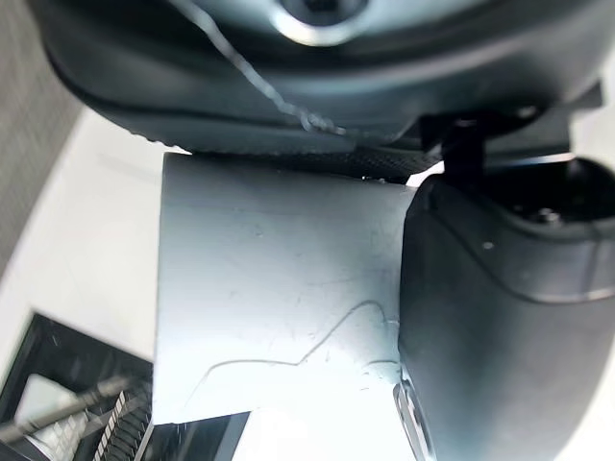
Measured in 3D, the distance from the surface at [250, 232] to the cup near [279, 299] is 1.9 centimetres.
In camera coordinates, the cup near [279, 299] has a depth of 7.4 centimetres.
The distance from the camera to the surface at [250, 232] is 7.3 centimetres.
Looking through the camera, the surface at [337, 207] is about 8.1 centimetres away.
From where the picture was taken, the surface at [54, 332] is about 63.8 centimetres away.
